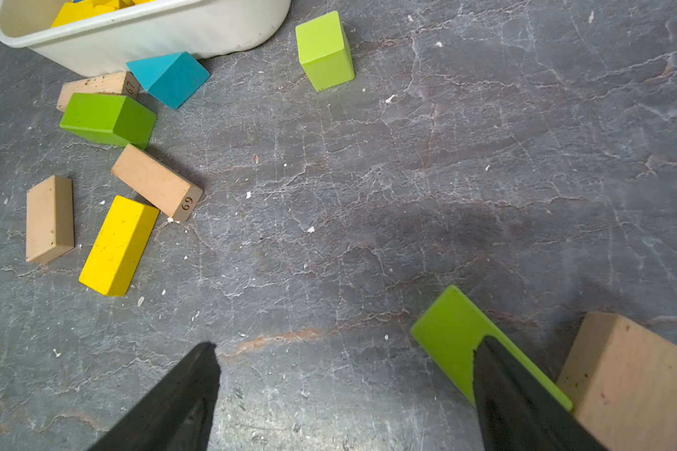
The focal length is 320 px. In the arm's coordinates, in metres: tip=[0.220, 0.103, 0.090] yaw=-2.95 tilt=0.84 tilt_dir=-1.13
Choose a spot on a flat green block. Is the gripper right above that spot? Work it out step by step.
Flat green block: at (448, 333)
Spot straight below the gripper: (383, 342)
Gap right in the image ≈ 0.034 m
Gap up in the image ≈ 0.006 m
Image right, in the arm's axes = (cos(yaw), sin(yaw)) = (cos(-2.95), sin(-2.95)) = (-0.982, -0.190)
Image up, in the arm's axes = (-sin(yaw), cos(yaw)) = (0.190, -0.982)
Move = gap right · image right + gap up · image up = 0.034 · (-0.982, -0.190) + 0.006 · (0.190, -0.982) = (-0.032, -0.012) m
New position = tip + move = (0.220, 0.103) + (-0.032, -0.012) = (0.188, 0.091) m
Length of the move = √((-0.032)² + (-0.012)²) = 0.034 m
Lined up (within 0.02 m)? 0.034 ≥ 0.02, so no
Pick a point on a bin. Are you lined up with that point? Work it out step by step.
Bin: at (199, 21)
Spot straight below the gripper: (383, 342)
Gap right in the image ≈ -0.110 m
Gap up in the image ≈ 0.186 m
Image right, in the arm's axes = (cos(yaw), sin(yaw)) = (cos(-2.95), sin(-2.95)) = (-0.982, -0.190)
Image up, in the arm's axes = (-sin(yaw), cos(yaw)) = (0.190, -0.982)
Move = gap right · image right + gap up · image up = -0.110 · (-0.982, -0.190) + 0.186 · (0.190, -0.982) = (0.143, -0.162) m
New position = tip + move = (0.220, 0.103) + (0.143, -0.162) = (0.363, -0.059) m
Length of the move = √(0.143² + (-0.162)²) = 0.216 m
Lined up (within 0.02 m)? 0.216 ≥ 0.02, so no
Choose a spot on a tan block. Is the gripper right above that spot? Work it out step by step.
Tan block: at (629, 383)
Spot straight below the gripper: (383, 342)
Gap right in the image ≈ 0.095 m
Gap up in the image ≈ -0.008 m
Image right, in the arm's axes = (cos(yaw), sin(yaw)) = (cos(-2.95), sin(-2.95)) = (-0.982, -0.190)
Image up, in the arm's axes = (-sin(yaw), cos(yaw)) = (0.190, -0.982)
Move = gap right · image right + gap up · image up = 0.095 · (-0.982, -0.190) + (-0.008) · (0.190, -0.982) = (-0.095, -0.010) m
New position = tip + move = (0.220, 0.103) + (-0.095, -0.010) = (0.125, 0.093) m
Length of the move = √((-0.095)² + (-0.010)²) = 0.096 m
Lined up (within 0.02 m)? 0.096 ≥ 0.02, so no
